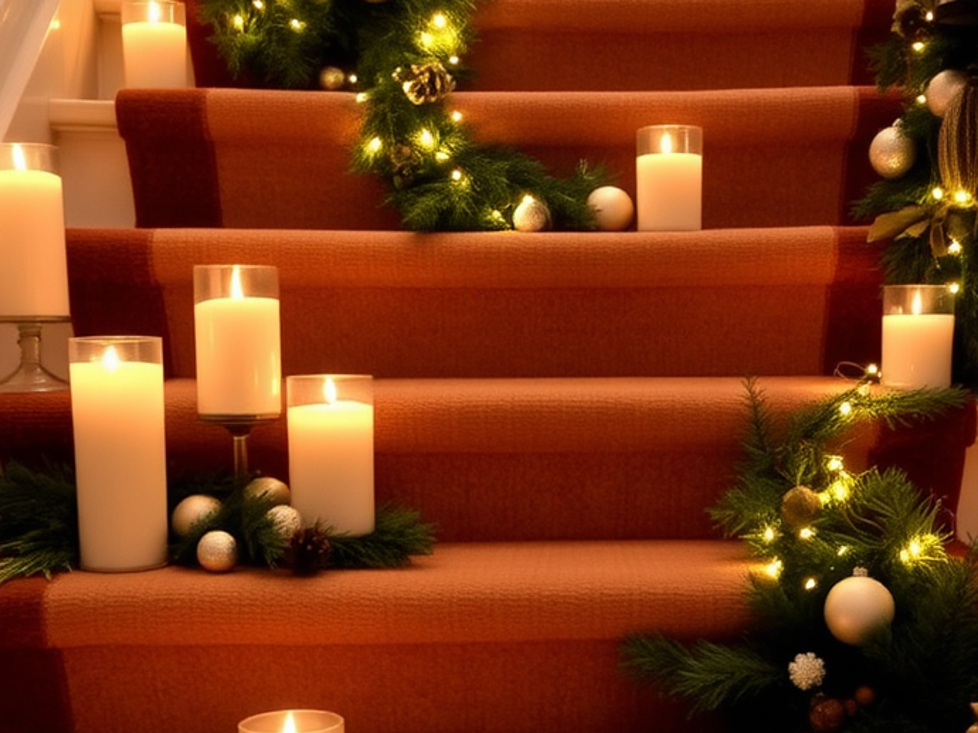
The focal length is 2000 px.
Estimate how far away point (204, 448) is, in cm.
216.4
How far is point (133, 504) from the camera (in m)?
2.007
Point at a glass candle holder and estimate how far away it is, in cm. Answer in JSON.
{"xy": [119, 452], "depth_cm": 198.7}
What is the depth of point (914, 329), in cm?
221.3
